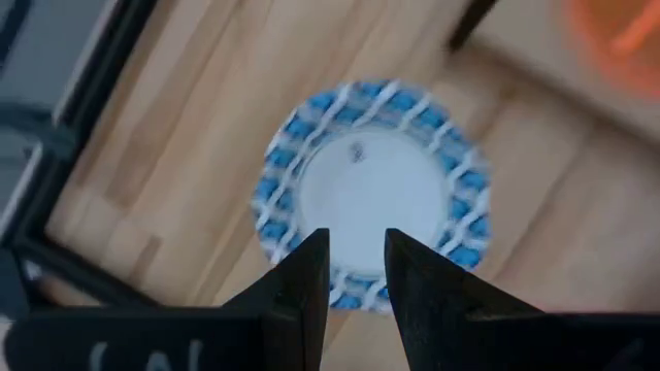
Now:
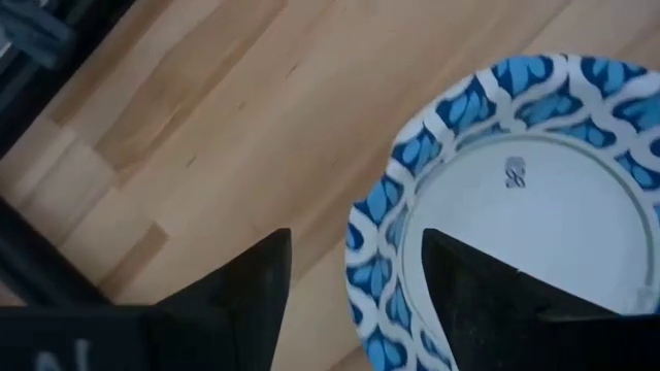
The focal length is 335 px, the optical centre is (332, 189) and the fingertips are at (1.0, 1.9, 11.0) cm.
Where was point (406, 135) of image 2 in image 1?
[270, 149]
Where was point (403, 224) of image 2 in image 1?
[292, 198]
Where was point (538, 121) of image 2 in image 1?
[349, 123]
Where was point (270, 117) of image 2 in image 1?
[203, 155]
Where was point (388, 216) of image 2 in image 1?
[273, 198]
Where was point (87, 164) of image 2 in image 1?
[102, 208]
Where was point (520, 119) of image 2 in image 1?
[337, 123]
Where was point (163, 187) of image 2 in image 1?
[151, 211]
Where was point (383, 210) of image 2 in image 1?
[267, 195]
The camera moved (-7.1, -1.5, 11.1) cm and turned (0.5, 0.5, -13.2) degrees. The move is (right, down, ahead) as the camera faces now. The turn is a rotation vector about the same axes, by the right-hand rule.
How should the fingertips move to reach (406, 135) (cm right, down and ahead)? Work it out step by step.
Same point in image 1: (270, 149)
Lens distortion: small
Without the rotation = (270, 149) rotated by (-0.5, -0.5, 13.2) degrees = (278, 138)
Parallax in x = 278 − 406 = -128 px
Pixels from centre = 278 − 332 = -54 px
Depth = (focal length × move right − pixels from centre × move ahead) / parallax = (335 × (-7.1) − (-54) × 11.1) / (-128) = (-2378.5 − (-599.4)) / (-128) = -1779.1 / (-128) = 13.9 cm
Right of the camera = (x − centre x) × depth / focal length = (406 − 332) × 13.9 / 335 = 3.1 cm
Down from the camera = (y − centre y) × depth / focal length = (135 − 189) × 13.9 / 335 = -2.2 cm
Offset = (right, down, depth) − fingertips = (3.1, -2.2, 13.9) − (1.0, 1.9, 11.0) = (2.1, -4.1, 2.9) cm
Between the fingers? no
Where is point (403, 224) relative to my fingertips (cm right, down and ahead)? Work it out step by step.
Same point in image 1: (292, 198)
Lens distortion: small
Without the rotation = (292, 198) rotated by (-0.5, -0.5, 13.2) degrees = (288, 191)
Parallax in x = 288 − 403 = -115 px
Pixels from centre = 288 − 332 = -44 px
Depth = (focal length × move right − pixels from centre × move ahead) / parallax = (335 × (-7.1) − (-44) × 11.1) / (-115) = (-2378.5 − (-488.4)) / (-115) = -1890.1 / (-115) = 16.4 cm
Right of the camera = (x − centre x) × depth / focal length = (403 − 332) × 16.4 / 335 = 3.5 cm
Down from the camera = (y − centre y) × depth / focal length = (224 − 189) × 16.4 / 335 = 1.7 cm
Offset = (right, down, depth) − fingertips = (3.5, 1.7, 16.4) − (1.0, 1.9, 11.0) = (2.5, -0.2, 5.4) cm
Between the fingers? no
